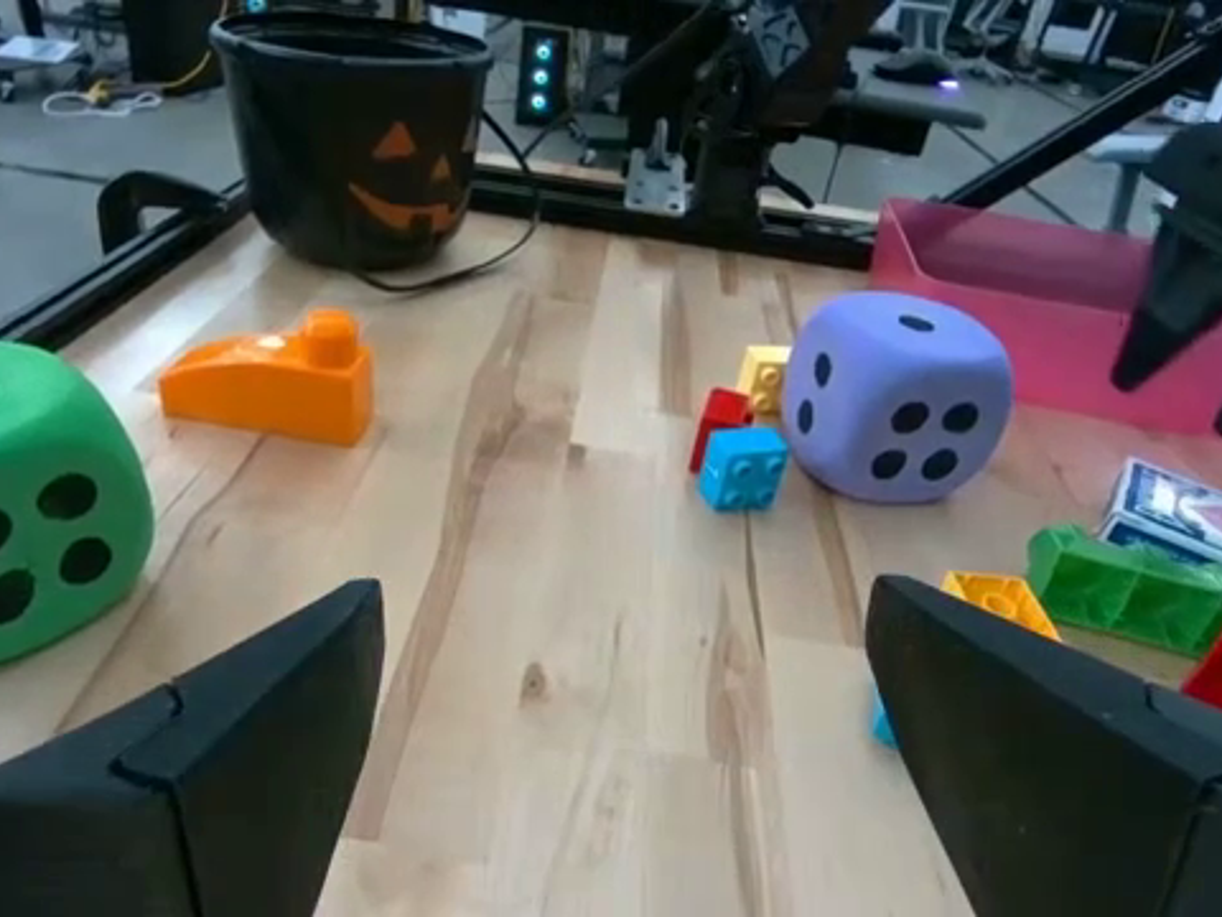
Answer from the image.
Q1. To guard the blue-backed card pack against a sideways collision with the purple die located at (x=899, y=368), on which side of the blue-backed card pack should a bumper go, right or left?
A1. left

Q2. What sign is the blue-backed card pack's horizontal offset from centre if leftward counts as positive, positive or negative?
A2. negative

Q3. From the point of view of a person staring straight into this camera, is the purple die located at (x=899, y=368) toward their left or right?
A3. left

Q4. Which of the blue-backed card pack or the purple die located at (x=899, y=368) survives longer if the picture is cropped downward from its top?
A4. the blue-backed card pack

